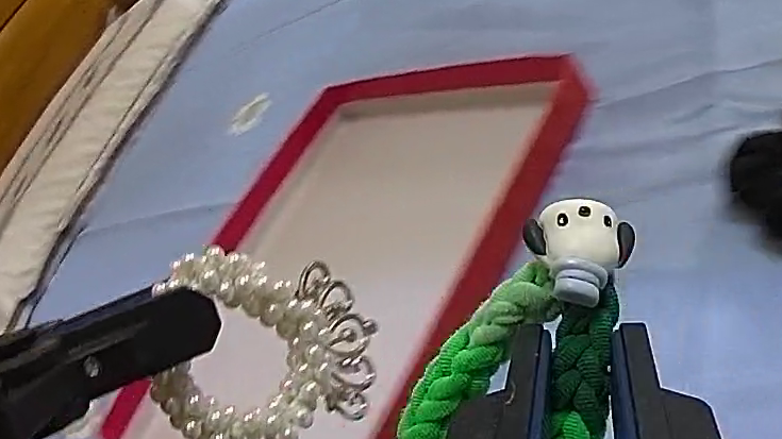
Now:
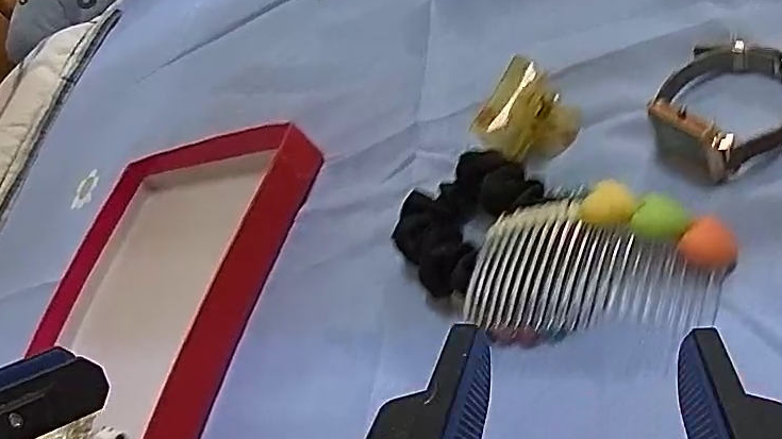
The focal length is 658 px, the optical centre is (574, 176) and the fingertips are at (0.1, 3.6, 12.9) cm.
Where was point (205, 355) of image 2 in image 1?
[475, 288]
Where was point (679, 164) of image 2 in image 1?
out of view
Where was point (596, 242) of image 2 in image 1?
out of view
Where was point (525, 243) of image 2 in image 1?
out of view
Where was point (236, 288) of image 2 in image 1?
[515, 215]
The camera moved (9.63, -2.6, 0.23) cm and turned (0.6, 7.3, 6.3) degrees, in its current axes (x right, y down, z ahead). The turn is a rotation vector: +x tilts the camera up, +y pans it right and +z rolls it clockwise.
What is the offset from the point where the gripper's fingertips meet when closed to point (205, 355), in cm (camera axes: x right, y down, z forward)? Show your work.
Same point in image 1: (475, 288)
Lens distortion: too large to triangulate
Depth: about 25.3 cm
Right of the camera: about -16.5 cm
Down from the camera: about 8.0 cm
Offset = (right, down, depth) - fingertips = (-16.5, 8.0, 25.3) - (0.1, 3.6, 12.9) = (-16.6, 4.4, 12.4) cm
Between the fingers? no
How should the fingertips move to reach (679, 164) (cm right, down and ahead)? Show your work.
Same point in image 1: out of view, so can't triangulate
Depth: about 23.7 cm
Right of the camera = (x - centre x) * depth / focal length = (679 - 574) * 23.7 / 658 = 3.8 cm
Down from the camera = (y - centre y) * depth / focal length = (164 - 176) * 23.7 / 658 = -0.4 cm
Offset = (right, down, depth) - fingertips = (3.8, -0.4, 23.7) - (0.1, 3.6, 12.9) = (3.7, -4.0, 10.8) cm
Between the fingers? no
